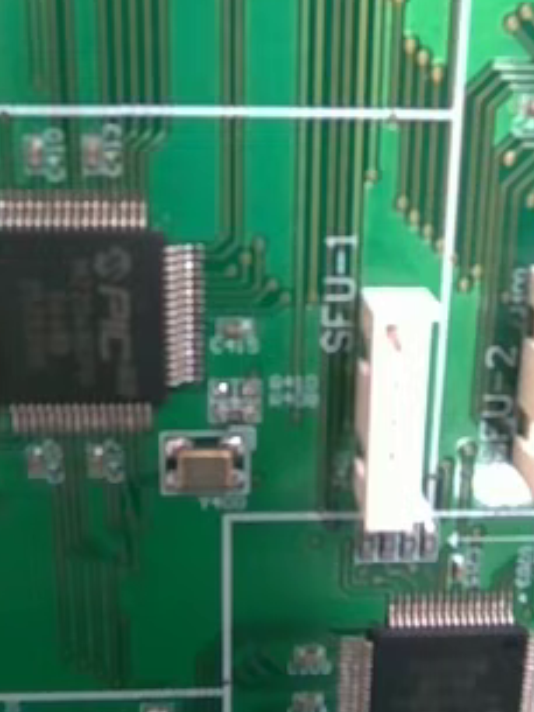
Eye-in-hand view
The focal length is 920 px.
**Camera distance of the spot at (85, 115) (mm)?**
The depth is 48mm.

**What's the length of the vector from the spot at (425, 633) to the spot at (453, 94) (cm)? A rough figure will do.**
Just about 3cm.

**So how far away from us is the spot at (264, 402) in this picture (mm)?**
Estimated at 53mm.

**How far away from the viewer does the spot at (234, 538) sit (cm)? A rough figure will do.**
The camera is 6cm from the spot at (234, 538).

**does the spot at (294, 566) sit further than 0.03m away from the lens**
yep

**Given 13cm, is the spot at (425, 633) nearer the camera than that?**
yep

